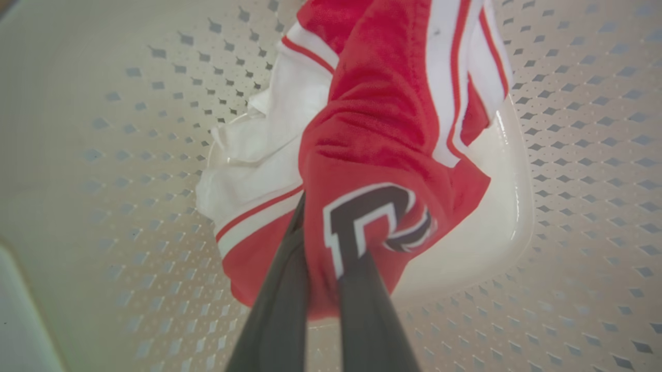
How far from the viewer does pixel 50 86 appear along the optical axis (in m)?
0.081

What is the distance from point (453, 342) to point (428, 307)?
0.112 ft

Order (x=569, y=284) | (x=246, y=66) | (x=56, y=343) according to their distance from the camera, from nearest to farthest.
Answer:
(x=56, y=343), (x=246, y=66), (x=569, y=284)

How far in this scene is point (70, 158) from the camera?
0.093 m

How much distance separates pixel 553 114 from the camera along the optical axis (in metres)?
0.180

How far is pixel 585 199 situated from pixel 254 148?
0.785 feet

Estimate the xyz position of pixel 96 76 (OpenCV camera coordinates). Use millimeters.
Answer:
(-87, -39, 93)

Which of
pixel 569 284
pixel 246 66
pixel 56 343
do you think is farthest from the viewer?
pixel 569 284

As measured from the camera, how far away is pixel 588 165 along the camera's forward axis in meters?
0.168

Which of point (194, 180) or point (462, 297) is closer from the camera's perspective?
point (194, 180)

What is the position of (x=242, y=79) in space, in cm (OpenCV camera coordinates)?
(-5.0, -5.9, 14.9)

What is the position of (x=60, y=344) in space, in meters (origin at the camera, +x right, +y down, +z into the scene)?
(-0.093, 0.057, 0.082)

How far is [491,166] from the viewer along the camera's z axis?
214 mm

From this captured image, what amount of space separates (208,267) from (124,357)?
0.067 metres

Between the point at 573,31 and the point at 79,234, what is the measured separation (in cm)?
26.6

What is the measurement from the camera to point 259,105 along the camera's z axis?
0.572 feet

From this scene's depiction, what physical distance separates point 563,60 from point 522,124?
2.18 inches

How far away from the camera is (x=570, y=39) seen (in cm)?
14.4

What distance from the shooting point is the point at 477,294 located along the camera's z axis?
0.208 meters

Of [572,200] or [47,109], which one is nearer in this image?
[47,109]

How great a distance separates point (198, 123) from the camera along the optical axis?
15.7 cm

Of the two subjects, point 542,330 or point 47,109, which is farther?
point 542,330
